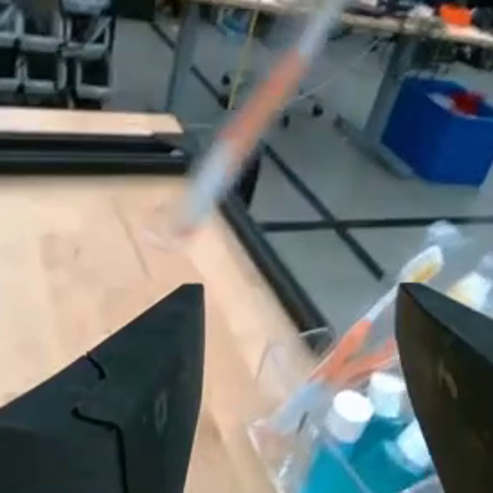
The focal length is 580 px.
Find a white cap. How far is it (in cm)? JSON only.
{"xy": [351, 411], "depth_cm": 33.6}
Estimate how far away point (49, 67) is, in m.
2.215
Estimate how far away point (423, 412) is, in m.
0.093
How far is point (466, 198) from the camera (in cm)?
302.0
